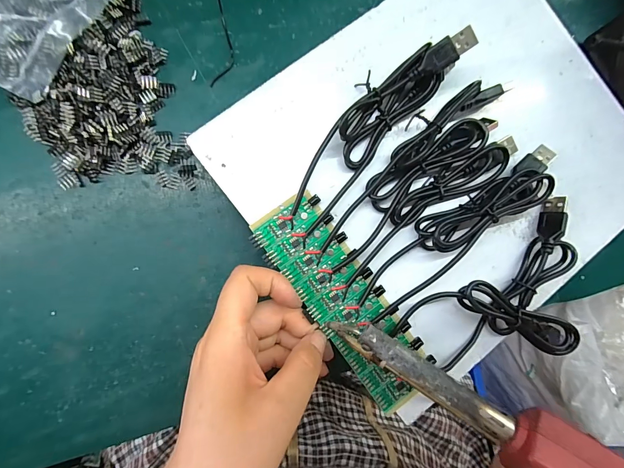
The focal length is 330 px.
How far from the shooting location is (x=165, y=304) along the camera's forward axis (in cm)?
22.1

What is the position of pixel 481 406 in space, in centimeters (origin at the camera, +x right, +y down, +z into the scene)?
(8.1, 8.3, 15.9)

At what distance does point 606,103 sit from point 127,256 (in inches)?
13.63

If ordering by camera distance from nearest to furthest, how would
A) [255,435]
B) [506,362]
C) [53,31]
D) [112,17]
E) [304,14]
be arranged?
1. [255,435]
2. [53,31]
3. [112,17]
4. [304,14]
5. [506,362]

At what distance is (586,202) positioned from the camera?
0.228 m

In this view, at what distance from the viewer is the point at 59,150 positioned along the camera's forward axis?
0.707 ft

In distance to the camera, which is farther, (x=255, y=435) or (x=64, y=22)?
(x=64, y=22)

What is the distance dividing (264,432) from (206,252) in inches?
4.70

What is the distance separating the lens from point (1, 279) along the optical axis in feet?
0.685

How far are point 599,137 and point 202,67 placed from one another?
0.280 m

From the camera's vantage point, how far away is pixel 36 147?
21.4 cm

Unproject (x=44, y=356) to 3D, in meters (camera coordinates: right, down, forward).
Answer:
(-0.169, 0.077, 0.210)

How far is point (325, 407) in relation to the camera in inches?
12.23

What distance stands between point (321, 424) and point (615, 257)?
280mm

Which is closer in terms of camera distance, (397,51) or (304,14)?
(397,51)

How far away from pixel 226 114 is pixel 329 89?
0.215ft

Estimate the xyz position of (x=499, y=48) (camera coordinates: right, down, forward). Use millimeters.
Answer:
(125, -124, 223)

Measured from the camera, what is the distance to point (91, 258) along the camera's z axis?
0.217 meters

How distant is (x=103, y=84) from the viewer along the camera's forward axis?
213 millimetres

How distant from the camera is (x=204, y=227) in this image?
0.748 feet

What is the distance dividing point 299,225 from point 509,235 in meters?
0.139

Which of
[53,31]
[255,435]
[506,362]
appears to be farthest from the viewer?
[506,362]

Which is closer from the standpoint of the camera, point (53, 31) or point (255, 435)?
point (255, 435)
